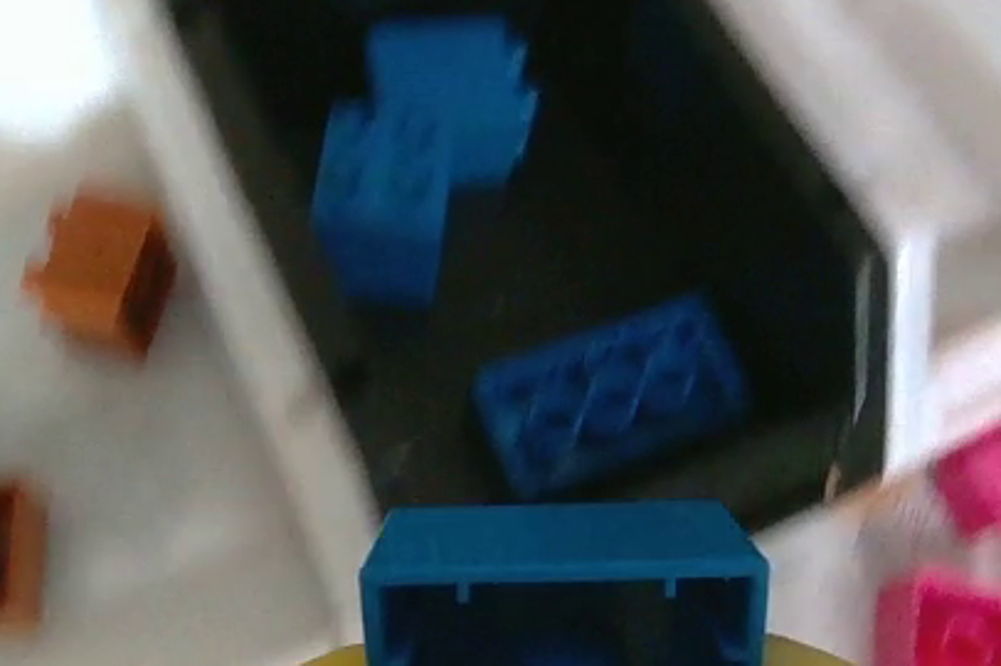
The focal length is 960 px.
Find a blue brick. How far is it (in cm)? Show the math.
Pixel: (617, 395)
Endpoints: (488, 440), (735, 355)
Size in the image = √((735 − 488)² + (440 − 355)²) = 261 px
Actual size ≈ 6.7 cm
Distance from the camera = focal length × actual size ÷ size in the image = 960 × 6.7 ÷ 261 = 24.6 cm
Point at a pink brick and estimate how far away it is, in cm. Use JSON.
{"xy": [955, 637], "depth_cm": 23.4}
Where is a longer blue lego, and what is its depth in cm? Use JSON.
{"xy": [568, 649], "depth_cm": 7.7}
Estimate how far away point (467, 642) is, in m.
0.08
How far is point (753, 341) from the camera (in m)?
0.25
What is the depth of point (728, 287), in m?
0.25
